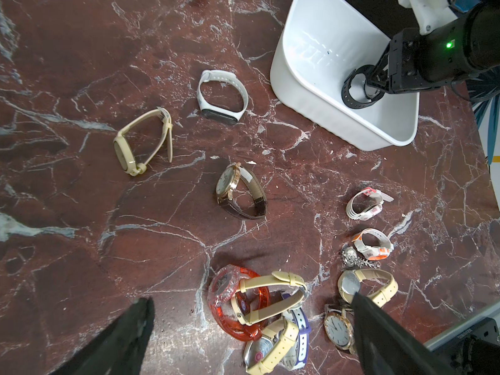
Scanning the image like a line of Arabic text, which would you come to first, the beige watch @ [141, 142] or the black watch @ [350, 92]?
the black watch
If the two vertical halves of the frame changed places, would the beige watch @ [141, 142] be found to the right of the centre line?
yes
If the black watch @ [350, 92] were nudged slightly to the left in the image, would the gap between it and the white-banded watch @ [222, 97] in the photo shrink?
yes
